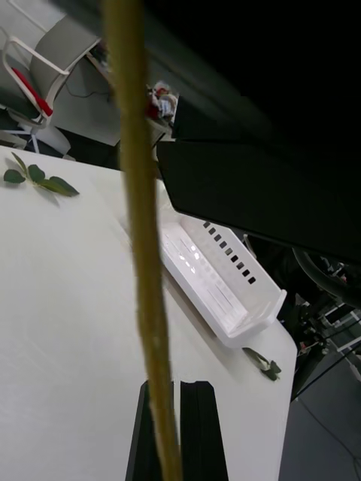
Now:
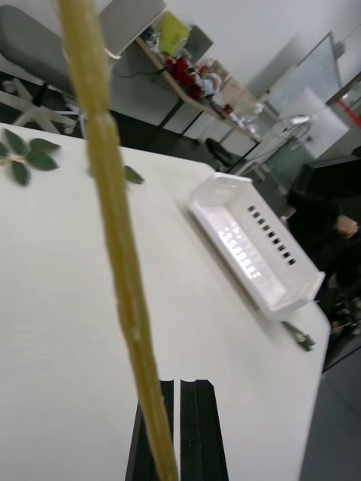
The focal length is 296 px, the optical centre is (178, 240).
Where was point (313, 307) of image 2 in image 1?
[278, 329]
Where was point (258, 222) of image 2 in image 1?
[214, 239]
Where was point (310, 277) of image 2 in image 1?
[272, 296]
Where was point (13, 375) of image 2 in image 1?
out of view
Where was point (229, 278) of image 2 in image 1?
[181, 302]
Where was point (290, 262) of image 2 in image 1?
[250, 281]
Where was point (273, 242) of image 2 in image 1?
[231, 260]
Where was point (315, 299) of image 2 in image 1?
[278, 319]
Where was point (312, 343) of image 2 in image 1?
[278, 370]
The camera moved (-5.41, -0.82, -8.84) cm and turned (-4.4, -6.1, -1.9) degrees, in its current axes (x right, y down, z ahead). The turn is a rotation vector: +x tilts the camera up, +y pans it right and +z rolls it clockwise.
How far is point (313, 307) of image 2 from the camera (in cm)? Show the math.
Same point in image 1: (278, 329)
Lens distortion: small
With the camera's turn undone = (278, 329) rotated by (4.4, 6.1, 1.9) degrees = (309, 312)
Shift in y = 312 - 307 = 5 px, too small to triangulate
Estimated depth ~ 97.8 cm
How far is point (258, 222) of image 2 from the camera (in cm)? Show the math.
Same point in image 1: (214, 239)
Lens distortion: small
With the camera's turn undone = (214, 239) rotated by (4.4, 6.1, 1.9) degrees = (247, 218)
Shift in x = 247 - 258 = -11 px
Pixels from centre = 247 - 178 = 69 px
Depth = (focal length * move right - pixels from centre * move ahead) / shift = (296 * (-5.41) - 69 * (-8.84)) / (-11) = (-1601.36 - (-609.96)) / (-11) = -991.4 / (-11) = 90.1 cm
